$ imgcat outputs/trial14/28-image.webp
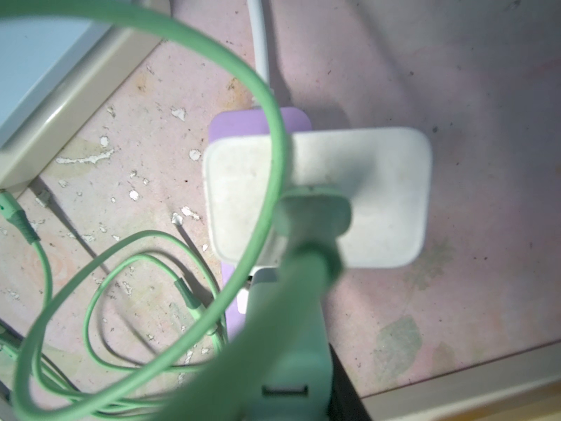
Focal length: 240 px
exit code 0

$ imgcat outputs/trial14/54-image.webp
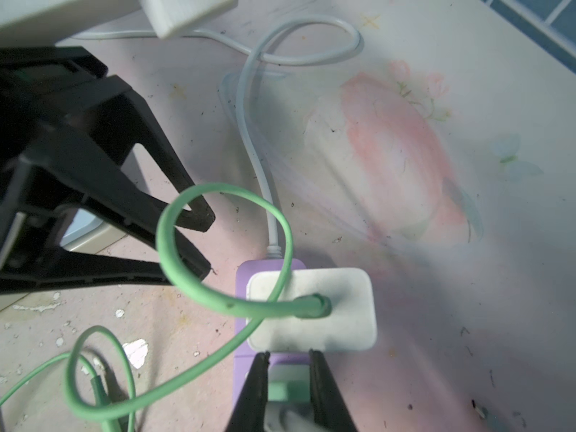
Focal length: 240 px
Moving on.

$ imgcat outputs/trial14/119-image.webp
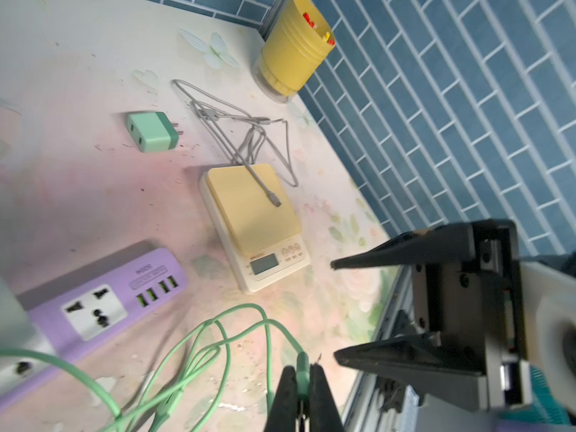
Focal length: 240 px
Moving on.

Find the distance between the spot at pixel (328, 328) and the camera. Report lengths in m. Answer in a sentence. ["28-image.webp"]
The camera depth at the spot at pixel (328, 328) is 0.163 metres.
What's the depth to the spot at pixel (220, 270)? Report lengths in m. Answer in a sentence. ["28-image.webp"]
The camera is separated from the spot at pixel (220, 270) by 0.160 metres.
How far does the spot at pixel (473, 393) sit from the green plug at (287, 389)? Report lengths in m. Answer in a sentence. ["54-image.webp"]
In the real scene, the green plug at (287, 389) and the spot at pixel (473, 393) are separated by 0.162 metres, point to point.
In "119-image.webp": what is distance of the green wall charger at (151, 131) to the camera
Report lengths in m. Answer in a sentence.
The green wall charger at (151, 131) lies at roughly 0.320 metres from the camera.
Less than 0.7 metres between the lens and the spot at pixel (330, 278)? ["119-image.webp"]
yes
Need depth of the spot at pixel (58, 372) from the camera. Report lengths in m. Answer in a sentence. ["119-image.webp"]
By my estimate, the spot at pixel (58, 372) is 0.201 metres from the camera.
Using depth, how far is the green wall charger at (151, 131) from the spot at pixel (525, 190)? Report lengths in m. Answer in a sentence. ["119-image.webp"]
The direct distance between the green wall charger at (151, 131) and the spot at pixel (525, 190) works out to 0.725 metres.
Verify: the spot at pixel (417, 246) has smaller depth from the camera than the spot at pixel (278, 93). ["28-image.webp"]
yes
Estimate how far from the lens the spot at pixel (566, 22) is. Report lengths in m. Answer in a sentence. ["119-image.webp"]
The distance between the camera and the spot at pixel (566, 22) comes out to 0.412 metres.
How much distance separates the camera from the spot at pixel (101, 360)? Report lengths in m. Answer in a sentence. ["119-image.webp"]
The range from the camera to the spot at pixel (101, 360) is 0.221 metres.
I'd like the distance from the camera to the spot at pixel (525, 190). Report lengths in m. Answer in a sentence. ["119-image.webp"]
Measured from the camera, the spot at pixel (525, 190) is 0.512 metres away.
